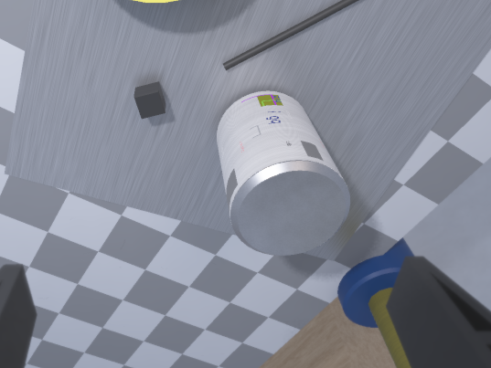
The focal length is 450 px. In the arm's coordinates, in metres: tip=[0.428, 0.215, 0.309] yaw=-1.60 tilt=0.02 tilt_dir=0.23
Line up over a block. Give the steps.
Block: at (150, 99)
Where the gripper would land: (185, 17)
Gap right in the picture ≈ -0.026 m
Gap up in the picture ≈ -0.053 m
Picture right, in the arm's axes = (cos(yaw), sin(yaw)) = (cos(-1.60), sin(-1.60)) = (-0.029, -1.000)
Picture up, in the arm's axes = (-sin(yaw), cos(yaw)) = (1.000, -0.029)
Move = gap right * picture right + gap up * picture up = -0.026 * (-0.029, -1.000) + (-0.053) * (1.000, -0.029) = (-0.052, 0.028) m
Target = tip + move = (0.428, 0.215) + (-0.052, 0.028) = (0.376, 0.243) m
Length of the move = sqrt((-0.052)^2 + 0.028^2) = 0.059 m
Lined up already (within 0.02 m)? 0.059 >= 0.02, so no
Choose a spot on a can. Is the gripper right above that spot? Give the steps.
Can: at (279, 176)
Where the gripper would land: (185, 17)
Gap right in the picture ≈ 0.050 m
Gap up in the picture ≈ -0.061 m
Picture right, in the arm's axes = (cos(yaw), sin(yaw)) = (cos(-1.60), sin(-1.60)) = (-0.029, -1.000)
Picture up, in the arm's axes = (-sin(yaw), cos(yaw)) = (1.000, -0.029)
Move = gap right * picture right + gap up * picture up = 0.050 * (-0.029, -1.000) + (-0.061) * (1.000, -0.029) = (-0.062, -0.048) m
Target = tip + move = (0.428, 0.215) + (-0.062, -0.048) = (0.366, 0.167) m
Length of the move = sqrt((-0.062)^2 + (-0.048)^2) = 0.078 m
Lined up (within 0.02 m)? 0.078 >= 0.02, so no
